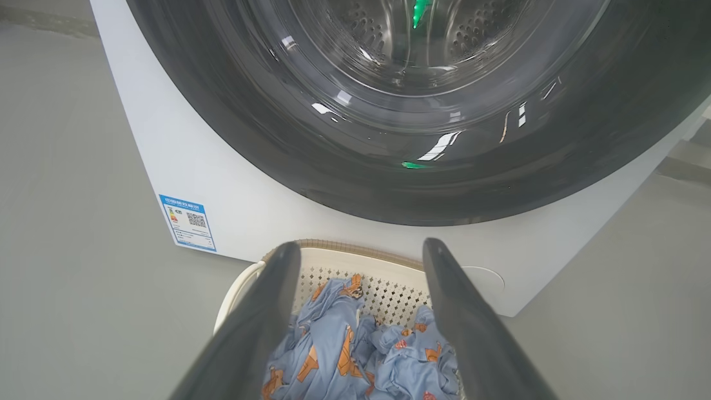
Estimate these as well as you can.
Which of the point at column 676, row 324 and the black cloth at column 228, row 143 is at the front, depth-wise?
black cloth not visible
